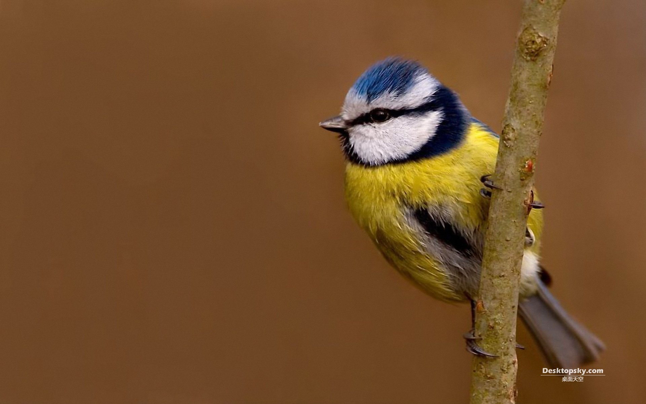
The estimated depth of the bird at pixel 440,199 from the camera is 23.8 centimetres.
